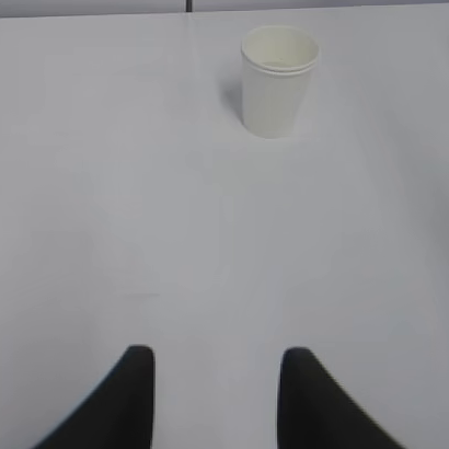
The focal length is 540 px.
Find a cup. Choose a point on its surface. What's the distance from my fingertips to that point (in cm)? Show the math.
Where the fingertips would meet: pixel (222, 371), depth: about 12.0 cm
Cup: pixel (279, 55), depth: about 53.1 cm
Ahead = object depth - fingertip depth = 53.1 - 12.0 = 41.1 cm
Right of the fingertips: about 6.4 cm
Down from the fingertips: about -20.3 cm
Straight-line distance = sqrt(ahead^2 + right^2 + down^2) = sqrt(41.1^2 + 6.4^2 + (-20.3)^2) = 46.3 cm
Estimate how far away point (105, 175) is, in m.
0.492
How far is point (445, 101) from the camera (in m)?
0.590
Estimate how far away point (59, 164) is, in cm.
49.8
